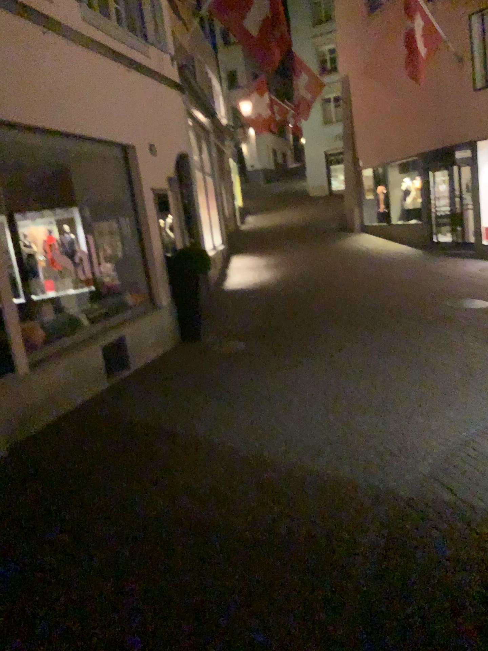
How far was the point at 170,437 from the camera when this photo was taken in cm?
440

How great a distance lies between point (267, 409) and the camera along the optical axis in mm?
4930

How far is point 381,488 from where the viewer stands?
11.3 feet

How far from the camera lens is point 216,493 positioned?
3.47m

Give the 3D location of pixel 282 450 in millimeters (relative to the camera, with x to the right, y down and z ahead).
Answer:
(296, 990, 4113)

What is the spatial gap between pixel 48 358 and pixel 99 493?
1.76 m

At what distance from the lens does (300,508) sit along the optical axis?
322 centimetres

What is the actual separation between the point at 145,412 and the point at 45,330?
1160 millimetres

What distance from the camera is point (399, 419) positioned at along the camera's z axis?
467 centimetres

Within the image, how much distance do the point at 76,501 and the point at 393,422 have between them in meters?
2.62

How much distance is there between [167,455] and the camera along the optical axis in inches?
161

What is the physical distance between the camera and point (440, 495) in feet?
10.8

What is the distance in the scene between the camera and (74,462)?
4.03 m

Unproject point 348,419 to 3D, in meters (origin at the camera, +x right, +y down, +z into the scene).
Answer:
(0.90, 0.87, 4.68)

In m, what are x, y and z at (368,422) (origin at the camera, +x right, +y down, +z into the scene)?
(1.06, 0.88, 4.62)
